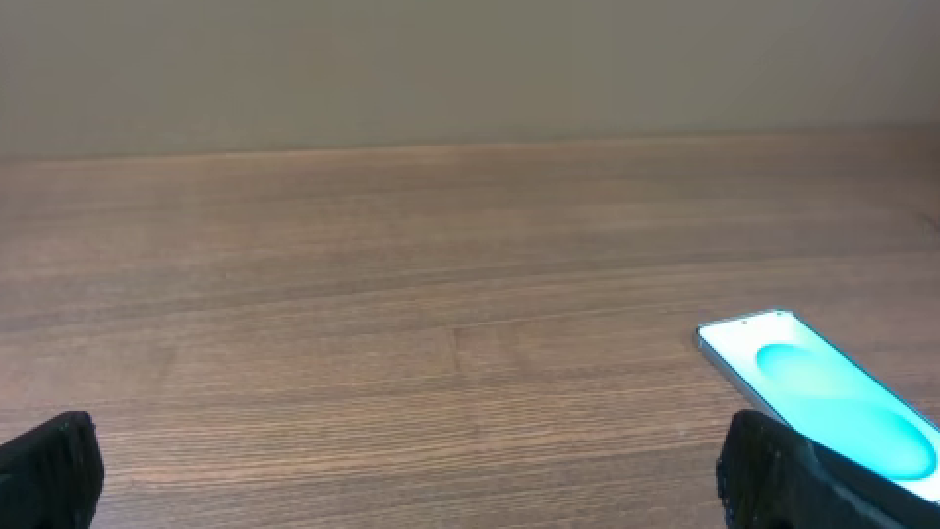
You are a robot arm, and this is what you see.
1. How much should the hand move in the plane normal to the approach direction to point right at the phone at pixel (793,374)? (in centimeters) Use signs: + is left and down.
[-20.7, 15.7]
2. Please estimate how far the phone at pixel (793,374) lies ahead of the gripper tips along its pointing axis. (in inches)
8.0
